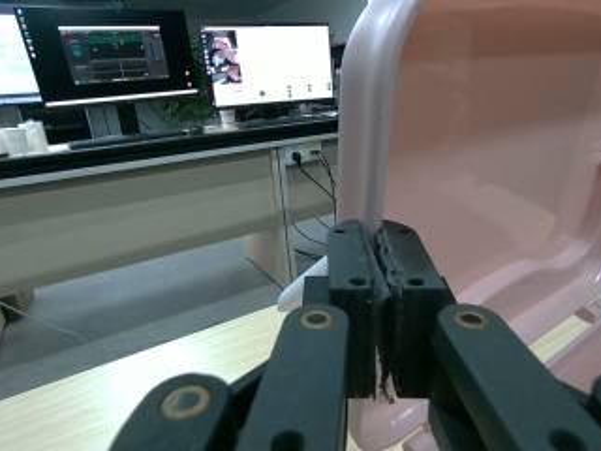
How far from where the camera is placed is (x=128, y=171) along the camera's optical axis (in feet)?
4.697

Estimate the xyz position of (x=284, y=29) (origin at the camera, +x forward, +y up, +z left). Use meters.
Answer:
(1.799, 0.863, 0.067)

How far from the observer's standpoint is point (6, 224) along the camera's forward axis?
132.8 cm

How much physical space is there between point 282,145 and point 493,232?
134.7 cm

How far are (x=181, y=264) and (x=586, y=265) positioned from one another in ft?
7.178

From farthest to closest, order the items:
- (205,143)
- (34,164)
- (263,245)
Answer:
(263,245) > (205,143) > (34,164)

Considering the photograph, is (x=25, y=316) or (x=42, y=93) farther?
(x=25, y=316)

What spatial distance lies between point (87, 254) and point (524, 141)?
4.974ft

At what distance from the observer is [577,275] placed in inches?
9.84

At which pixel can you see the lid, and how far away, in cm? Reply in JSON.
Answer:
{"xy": [523, 141], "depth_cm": 21.0}

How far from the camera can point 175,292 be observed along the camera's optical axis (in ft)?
6.431

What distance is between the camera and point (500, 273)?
0.755 ft

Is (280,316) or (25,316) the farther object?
(25,316)

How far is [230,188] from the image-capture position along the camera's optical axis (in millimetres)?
1605

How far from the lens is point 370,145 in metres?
0.103

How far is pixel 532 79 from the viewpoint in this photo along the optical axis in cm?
19.5

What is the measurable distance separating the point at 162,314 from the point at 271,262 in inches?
20.40

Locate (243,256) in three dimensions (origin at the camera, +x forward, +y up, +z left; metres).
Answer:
(2.281, -0.171, 0.310)
